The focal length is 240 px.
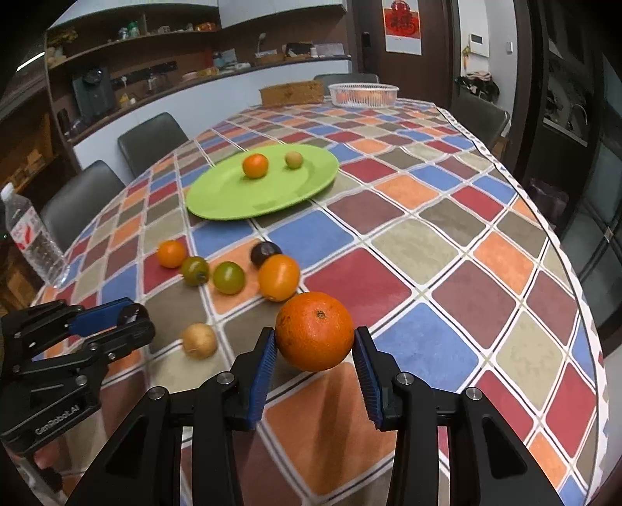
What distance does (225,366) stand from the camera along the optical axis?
5.97 inches

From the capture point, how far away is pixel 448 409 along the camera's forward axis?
6.3cm

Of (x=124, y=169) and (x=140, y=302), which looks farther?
(x=124, y=169)

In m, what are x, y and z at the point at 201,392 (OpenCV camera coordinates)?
(-0.038, 0.042, 0.066)

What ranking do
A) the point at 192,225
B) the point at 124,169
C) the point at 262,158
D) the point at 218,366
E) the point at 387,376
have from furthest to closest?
the point at 124,169, the point at 262,158, the point at 192,225, the point at 218,366, the point at 387,376

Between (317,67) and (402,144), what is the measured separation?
1648 mm

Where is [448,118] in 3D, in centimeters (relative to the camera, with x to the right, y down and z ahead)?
(43.3, -48.5, 57.4)

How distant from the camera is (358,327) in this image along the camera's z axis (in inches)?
4.46

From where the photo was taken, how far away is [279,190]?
29.6 cm

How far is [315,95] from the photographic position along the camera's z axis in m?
0.76

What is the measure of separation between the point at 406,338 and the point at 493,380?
0.08m

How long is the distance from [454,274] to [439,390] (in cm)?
14.2

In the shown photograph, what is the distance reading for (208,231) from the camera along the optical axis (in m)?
0.26

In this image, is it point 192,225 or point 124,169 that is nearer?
point 192,225

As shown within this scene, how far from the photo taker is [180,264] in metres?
0.22

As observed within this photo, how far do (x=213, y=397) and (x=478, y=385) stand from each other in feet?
0.53

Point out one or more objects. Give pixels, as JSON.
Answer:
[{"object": "water bottle", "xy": [33, 238]}]

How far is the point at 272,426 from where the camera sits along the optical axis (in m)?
0.12
